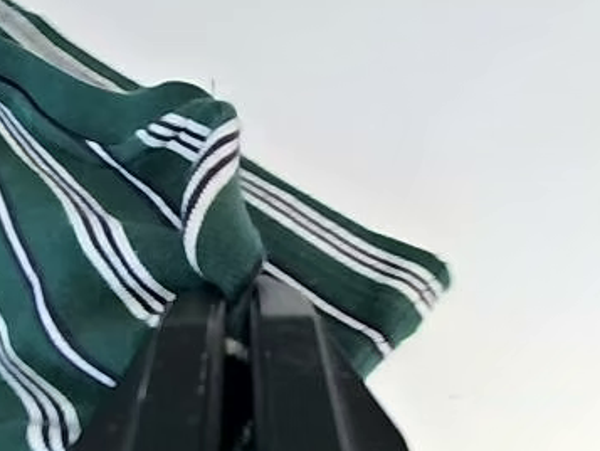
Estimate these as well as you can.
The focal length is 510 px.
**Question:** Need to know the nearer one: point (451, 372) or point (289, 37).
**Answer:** Point (451, 372).

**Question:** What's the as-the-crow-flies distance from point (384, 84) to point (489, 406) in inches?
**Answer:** ~5.2 inches.

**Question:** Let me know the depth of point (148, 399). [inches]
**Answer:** ~2.4 inches.

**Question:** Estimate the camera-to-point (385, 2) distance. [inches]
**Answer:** ~9.7 inches.

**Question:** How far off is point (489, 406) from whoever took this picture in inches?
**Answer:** ~6.0 inches.

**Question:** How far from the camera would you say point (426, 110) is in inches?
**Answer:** ~8.3 inches.

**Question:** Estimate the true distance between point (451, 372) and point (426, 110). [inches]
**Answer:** ~4.2 inches.

